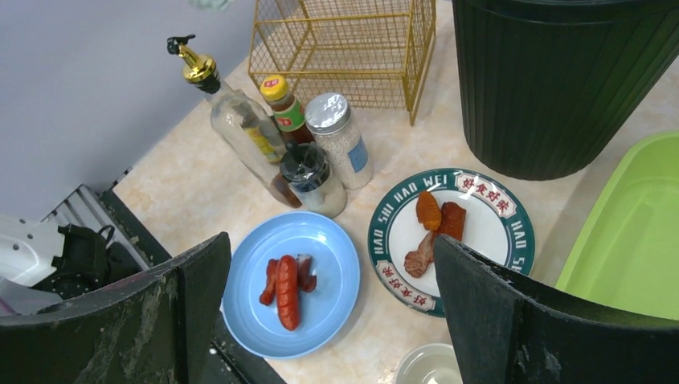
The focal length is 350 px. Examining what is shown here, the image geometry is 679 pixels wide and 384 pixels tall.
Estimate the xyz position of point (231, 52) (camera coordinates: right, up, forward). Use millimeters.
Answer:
(-263, 338, 841)

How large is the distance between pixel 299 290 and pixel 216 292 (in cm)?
35.0

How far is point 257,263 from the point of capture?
0.508m

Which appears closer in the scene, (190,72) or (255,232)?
(190,72)

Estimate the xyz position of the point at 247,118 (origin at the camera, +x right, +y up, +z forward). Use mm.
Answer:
(-107, 85, 403)

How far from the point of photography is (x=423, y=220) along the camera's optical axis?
442 millimetres

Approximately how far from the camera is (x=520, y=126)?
0.375m

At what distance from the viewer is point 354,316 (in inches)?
17.40

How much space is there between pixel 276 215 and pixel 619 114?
428 mm

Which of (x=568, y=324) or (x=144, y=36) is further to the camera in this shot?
(x=144, y=36)

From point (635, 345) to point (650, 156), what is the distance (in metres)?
0.451

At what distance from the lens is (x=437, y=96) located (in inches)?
22.78

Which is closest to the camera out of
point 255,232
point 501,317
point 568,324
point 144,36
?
point 568,324

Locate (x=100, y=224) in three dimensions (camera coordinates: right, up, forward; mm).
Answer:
(-453, -62, 651)

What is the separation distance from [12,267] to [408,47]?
0.559m

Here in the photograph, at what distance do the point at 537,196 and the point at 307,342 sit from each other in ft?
1.149

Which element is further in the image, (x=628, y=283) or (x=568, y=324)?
(x=628, y=283)

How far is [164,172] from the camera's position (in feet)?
2.222

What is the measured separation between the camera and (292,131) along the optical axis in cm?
45.5

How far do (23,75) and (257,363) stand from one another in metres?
0.611

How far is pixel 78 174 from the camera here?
712mm

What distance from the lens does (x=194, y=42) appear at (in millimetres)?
766

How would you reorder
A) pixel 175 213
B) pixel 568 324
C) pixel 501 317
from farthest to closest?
pixel 175 213 → pixel 501 317 → pixel 568 324
